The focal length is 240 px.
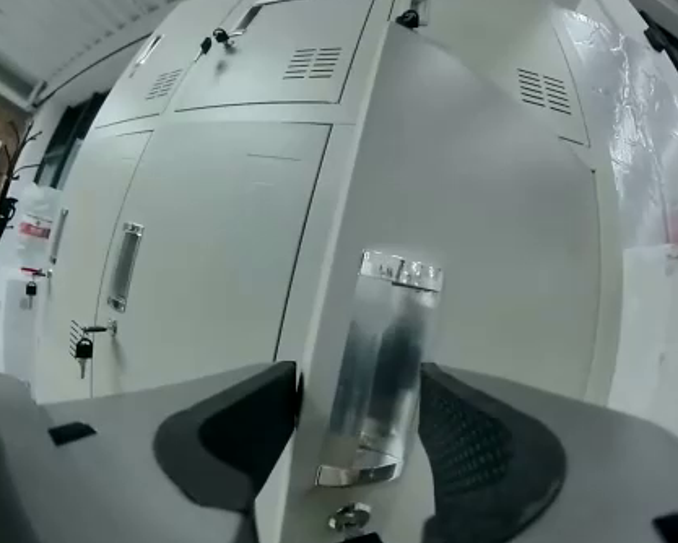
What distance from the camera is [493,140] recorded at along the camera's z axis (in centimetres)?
18.2

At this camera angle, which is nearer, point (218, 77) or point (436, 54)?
point (436, 54)

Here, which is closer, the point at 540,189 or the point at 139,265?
the point at 540,189

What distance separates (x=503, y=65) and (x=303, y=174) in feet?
0.904

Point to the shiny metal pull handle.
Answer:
[381, 361]

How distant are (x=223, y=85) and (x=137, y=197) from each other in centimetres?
19.3

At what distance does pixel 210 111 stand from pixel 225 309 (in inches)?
10.04

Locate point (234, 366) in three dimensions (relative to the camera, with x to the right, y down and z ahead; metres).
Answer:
(-0.097, 0.090, 0.218)

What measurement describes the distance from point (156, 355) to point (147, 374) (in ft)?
0.103

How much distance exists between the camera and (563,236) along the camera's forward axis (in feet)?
0.448

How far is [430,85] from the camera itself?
0.666 ft

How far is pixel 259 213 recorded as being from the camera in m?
0.230

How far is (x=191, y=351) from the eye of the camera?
8.98 inches

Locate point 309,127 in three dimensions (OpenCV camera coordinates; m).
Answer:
(-0.033, -0.150, 0.231)

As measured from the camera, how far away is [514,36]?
194 millimetres

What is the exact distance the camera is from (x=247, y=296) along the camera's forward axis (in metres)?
0.222

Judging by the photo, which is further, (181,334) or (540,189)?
(181,334)

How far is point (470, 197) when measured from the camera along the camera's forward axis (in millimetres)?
144
